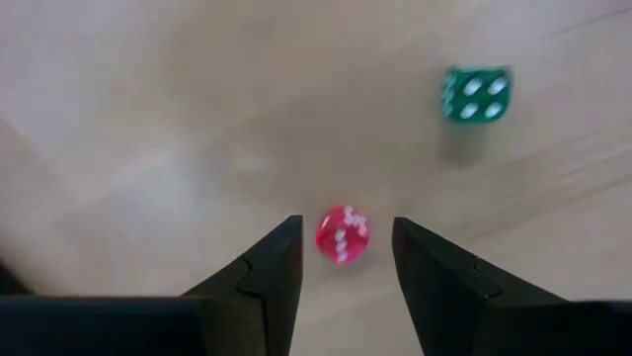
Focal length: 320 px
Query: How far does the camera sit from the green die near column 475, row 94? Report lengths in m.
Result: Its depth is about 0.08 m.
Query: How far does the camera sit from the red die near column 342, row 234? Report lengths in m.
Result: Its depth is about 0.10 m.
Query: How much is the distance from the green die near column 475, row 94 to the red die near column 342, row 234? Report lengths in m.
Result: approx 0.05 m
